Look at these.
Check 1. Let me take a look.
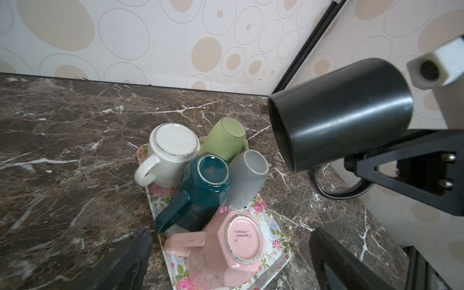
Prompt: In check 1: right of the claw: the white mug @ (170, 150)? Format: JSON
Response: {"value": false}

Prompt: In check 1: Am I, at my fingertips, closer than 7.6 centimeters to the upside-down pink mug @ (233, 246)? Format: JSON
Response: {"value": false}

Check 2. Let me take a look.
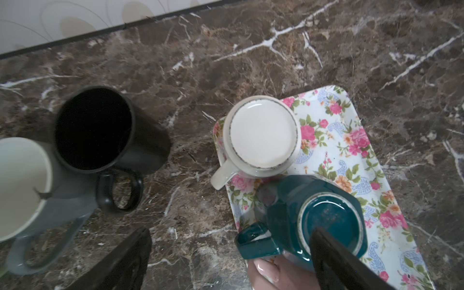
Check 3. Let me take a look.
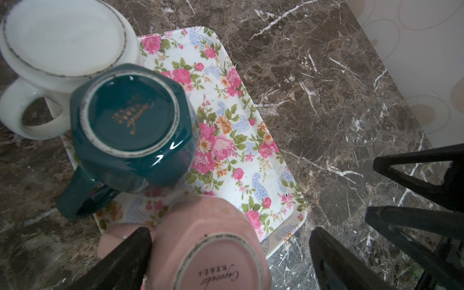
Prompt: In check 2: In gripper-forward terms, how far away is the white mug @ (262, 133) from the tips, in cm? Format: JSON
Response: {"value_cm": 9.0}

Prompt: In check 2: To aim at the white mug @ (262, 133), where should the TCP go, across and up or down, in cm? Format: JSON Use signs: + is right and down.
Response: {"right_cm": 3.5, "down_cm": -2.4}

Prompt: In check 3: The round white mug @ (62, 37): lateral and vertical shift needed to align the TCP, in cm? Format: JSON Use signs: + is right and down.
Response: {"right_cm": -11.5, "down_cm": -10.0}

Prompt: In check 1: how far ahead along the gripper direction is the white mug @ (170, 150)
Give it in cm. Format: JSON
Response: {"value_cm": 16.3}

